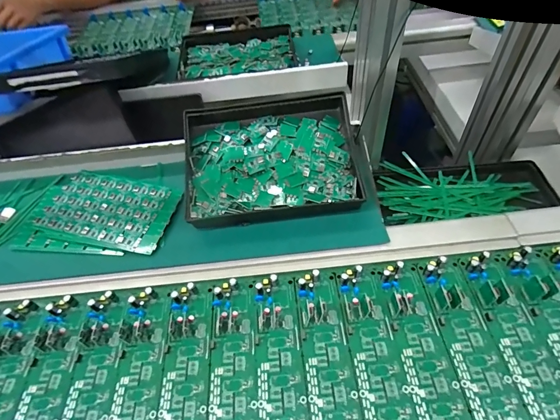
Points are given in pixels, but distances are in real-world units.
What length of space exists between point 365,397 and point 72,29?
1.158 m

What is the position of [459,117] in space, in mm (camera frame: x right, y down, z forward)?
(377, -194, 731)

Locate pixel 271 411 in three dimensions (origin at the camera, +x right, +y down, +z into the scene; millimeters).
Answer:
(-8, 188, 325)

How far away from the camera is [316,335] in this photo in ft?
1.200

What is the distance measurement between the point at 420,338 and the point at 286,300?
146 mm

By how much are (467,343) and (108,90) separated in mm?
633

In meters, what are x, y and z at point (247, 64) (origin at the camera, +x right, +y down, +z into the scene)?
(-0.062, -0.276, 0.657)

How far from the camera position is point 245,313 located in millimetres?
387

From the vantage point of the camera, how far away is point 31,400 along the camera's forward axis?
0.347 metres

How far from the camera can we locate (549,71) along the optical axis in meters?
0.491

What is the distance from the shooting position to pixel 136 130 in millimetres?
653

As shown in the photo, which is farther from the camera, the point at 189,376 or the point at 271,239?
the point at 271,239

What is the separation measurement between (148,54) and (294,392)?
0.678m

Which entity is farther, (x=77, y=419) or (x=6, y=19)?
(x=6, y=19)

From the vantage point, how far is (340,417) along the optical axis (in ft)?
1.043

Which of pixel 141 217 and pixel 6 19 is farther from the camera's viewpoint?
pixel 6 19

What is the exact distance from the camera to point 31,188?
0.521 meters

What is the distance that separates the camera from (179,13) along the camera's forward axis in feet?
3.055

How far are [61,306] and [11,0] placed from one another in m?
0.843

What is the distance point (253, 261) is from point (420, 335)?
0.199 metres

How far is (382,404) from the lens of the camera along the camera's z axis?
1.051ft

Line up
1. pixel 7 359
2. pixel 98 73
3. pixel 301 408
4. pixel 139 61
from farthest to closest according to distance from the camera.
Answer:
pixel 139 61 → pixel 98 73 → pixel 7 359 → pixel 301 408

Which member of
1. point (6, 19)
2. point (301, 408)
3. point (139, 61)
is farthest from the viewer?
point (6, 19)
